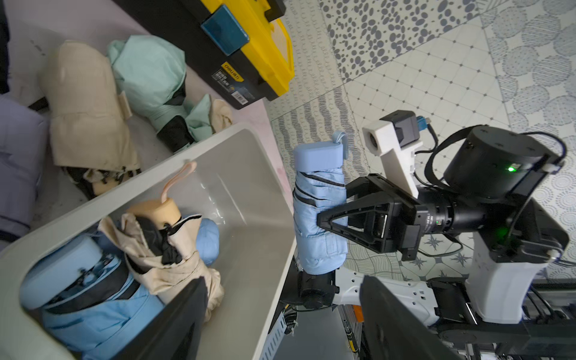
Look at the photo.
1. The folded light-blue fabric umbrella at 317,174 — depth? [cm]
23
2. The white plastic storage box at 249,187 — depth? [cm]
37
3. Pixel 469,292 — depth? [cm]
35
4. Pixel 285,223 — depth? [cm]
38
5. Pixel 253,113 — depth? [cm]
63
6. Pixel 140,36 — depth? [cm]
28
